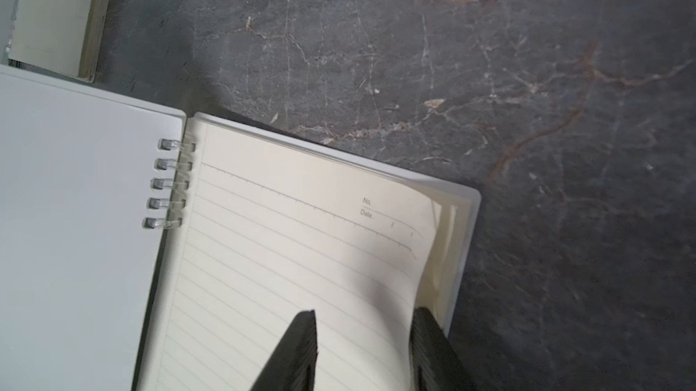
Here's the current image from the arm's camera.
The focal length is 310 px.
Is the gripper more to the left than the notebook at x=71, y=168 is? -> no
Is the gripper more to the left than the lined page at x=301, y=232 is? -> no
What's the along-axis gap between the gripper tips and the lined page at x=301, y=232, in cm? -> 4.3 centimetres
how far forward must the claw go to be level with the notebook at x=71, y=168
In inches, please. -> 3.4 inches
